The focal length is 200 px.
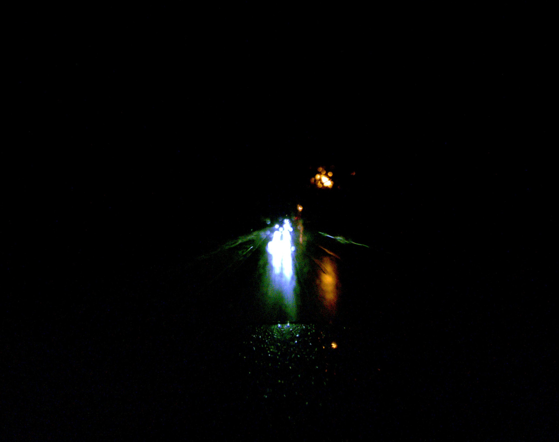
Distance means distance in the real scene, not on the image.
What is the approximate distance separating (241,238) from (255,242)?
4164 mm

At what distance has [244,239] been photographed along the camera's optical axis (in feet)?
60.3

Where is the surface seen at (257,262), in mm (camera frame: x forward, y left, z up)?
(8276, 975, -1663)

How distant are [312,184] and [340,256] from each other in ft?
107

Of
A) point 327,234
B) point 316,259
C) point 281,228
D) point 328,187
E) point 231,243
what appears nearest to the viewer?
point 316,259

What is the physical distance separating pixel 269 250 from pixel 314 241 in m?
5.20

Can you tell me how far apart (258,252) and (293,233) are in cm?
1503

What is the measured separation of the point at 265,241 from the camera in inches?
679

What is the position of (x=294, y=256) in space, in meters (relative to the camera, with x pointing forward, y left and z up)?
(9.31, -0.67, -1.58)

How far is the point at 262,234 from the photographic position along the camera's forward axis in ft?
78.7

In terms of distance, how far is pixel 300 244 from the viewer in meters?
14.1

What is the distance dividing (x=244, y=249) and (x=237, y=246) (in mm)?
2298

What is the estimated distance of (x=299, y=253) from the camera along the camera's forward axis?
1022 centimetres

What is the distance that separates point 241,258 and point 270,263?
1653mm

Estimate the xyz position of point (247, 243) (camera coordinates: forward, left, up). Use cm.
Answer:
(1577, 267, -165)

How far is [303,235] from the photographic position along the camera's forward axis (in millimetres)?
21504

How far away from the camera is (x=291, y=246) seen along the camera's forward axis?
13215 mm

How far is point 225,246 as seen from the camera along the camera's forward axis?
1334cm

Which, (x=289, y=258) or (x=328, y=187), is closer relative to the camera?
(x=289, y=258)

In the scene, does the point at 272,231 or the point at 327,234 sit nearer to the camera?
the point at 327,234

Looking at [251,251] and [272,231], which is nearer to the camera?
[251,251]

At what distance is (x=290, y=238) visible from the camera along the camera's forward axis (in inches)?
734

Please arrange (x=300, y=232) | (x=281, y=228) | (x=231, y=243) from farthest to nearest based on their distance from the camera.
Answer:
(x=281, y=228), (x=300, y=232), (x=231, y=243)
